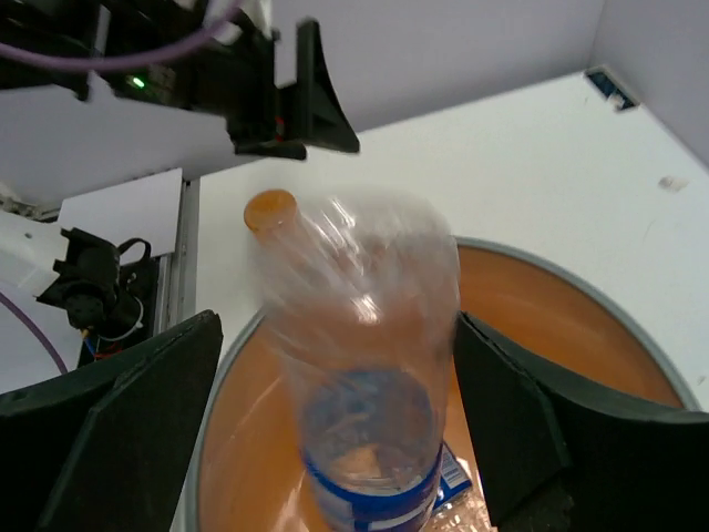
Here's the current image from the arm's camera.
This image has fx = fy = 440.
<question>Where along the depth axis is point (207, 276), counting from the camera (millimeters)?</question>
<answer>approximately 608 millimeters</answer>
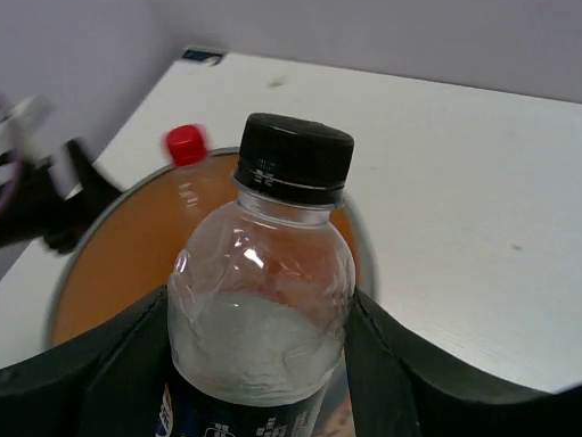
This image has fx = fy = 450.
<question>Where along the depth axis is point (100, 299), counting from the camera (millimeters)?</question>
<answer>approximately 357 millimeters</answer>
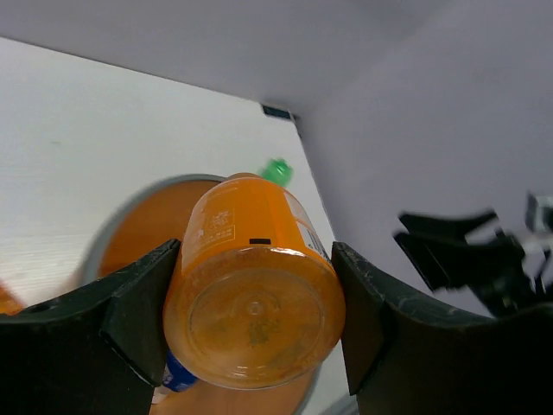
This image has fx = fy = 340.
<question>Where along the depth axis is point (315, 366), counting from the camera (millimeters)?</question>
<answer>approximately 116 millimeters</answer>
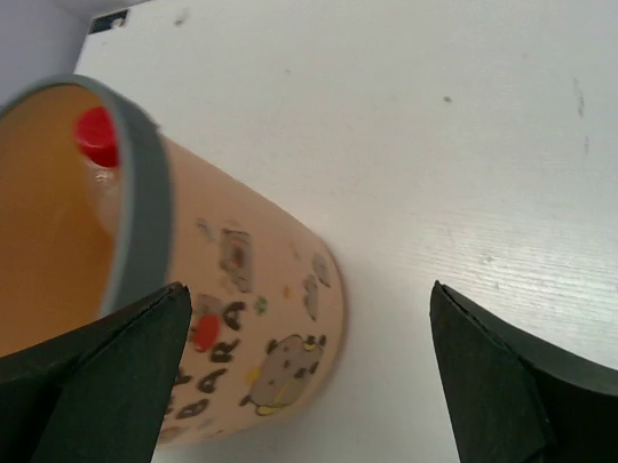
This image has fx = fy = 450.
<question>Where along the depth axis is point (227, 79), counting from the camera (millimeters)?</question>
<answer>approximately 594 millimeters</answer>
